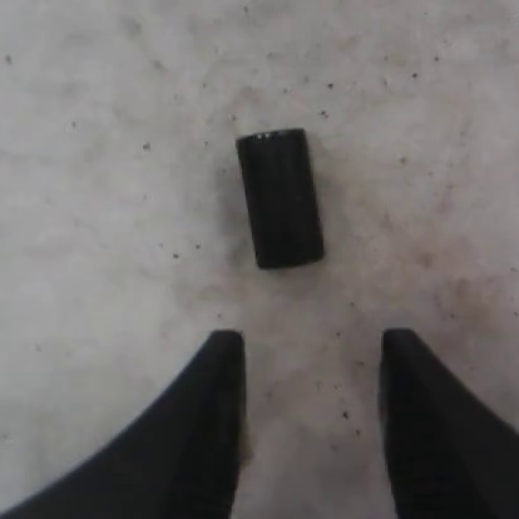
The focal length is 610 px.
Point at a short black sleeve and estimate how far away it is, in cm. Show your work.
Pixel: (278, 198)
Edge pixels: (269, 132), (292, 265)
Size in the image = √((292 - 269)² + (265 - 132)²) = 135 px
Real size ≈ 3.3 cm
Distance from the camera = focal length × real size / size in the image = 610 × 3.3 / 135 = 14.9 cm
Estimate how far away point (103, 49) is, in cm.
15.8
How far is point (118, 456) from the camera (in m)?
0.074
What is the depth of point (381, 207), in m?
0.164
